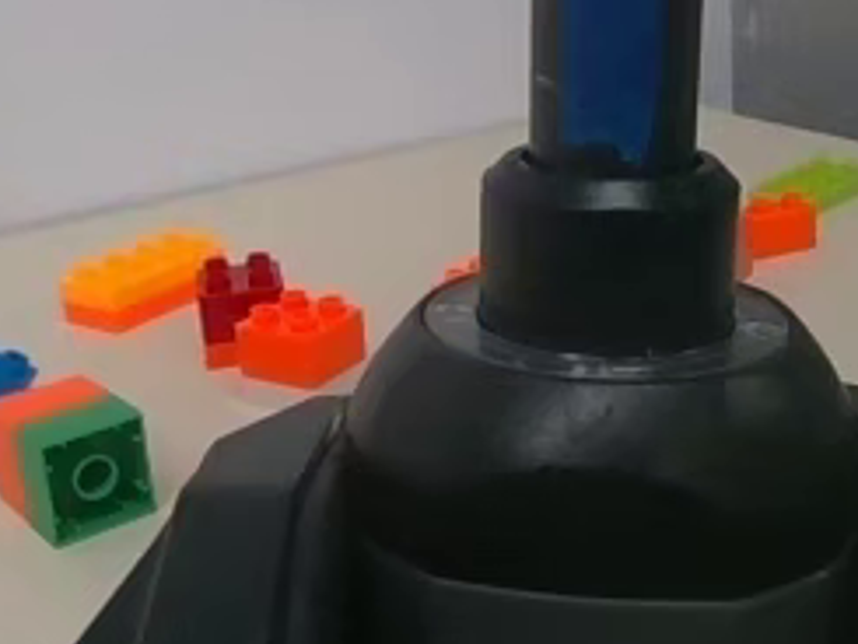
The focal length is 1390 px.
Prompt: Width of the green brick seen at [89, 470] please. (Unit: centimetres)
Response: 3.4 centimetres

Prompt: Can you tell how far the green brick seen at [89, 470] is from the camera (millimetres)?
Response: 385 millimetres

